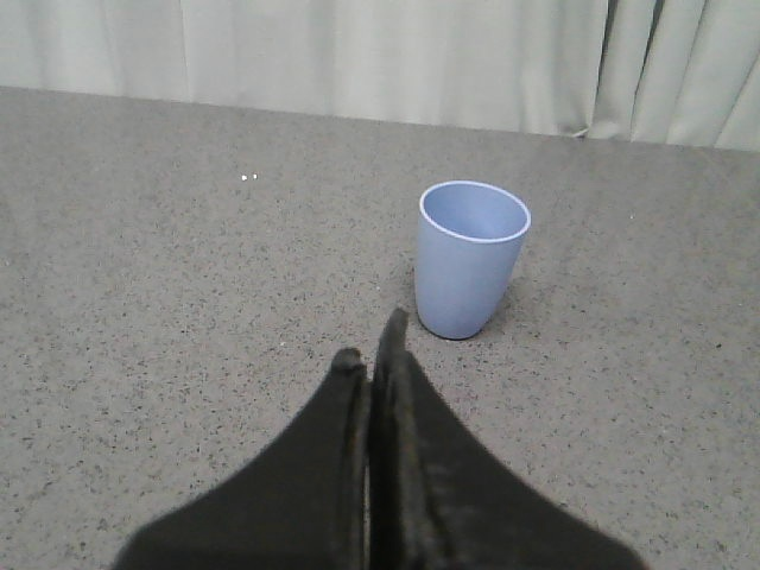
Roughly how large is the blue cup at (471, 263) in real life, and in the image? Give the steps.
Actual size ≈ 11.9 cm
Opposite edges: (466, 337), (477, 182)
Size in pixels = √((477 − 466)² + (337 − 182)²) = 155 px
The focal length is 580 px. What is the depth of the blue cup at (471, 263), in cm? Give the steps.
Distance = focal length × actual size / size in pixels = 580 × 11.9 / 155 = 44.5 cm
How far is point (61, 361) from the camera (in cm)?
40.2
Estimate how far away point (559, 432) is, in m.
0.391
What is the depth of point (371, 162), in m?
0.676
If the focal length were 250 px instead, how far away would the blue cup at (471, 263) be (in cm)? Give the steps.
Distance = focal length × actual size / size in pixels = 250 × 11.9 / 155 = 19.2 cm
